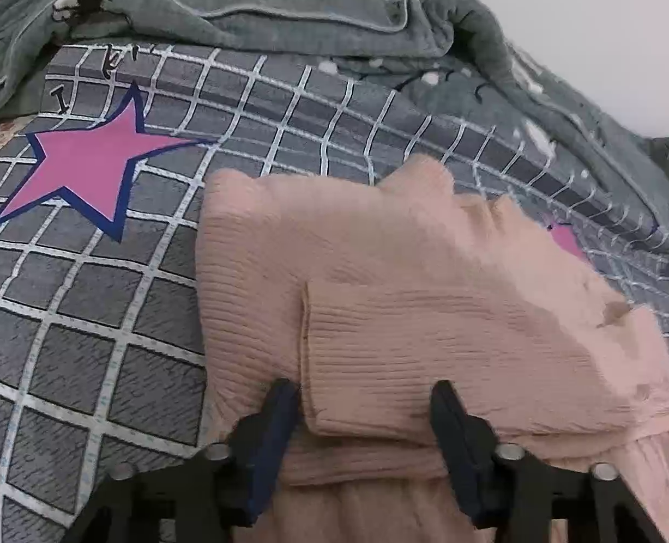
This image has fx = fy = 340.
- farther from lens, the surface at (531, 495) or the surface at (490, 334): the surface at (490, 334)
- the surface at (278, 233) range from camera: 156 millimetres
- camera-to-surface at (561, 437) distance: 121 millimetres
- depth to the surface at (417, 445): 106 millimetres
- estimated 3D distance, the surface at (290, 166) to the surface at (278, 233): 103 millimetres
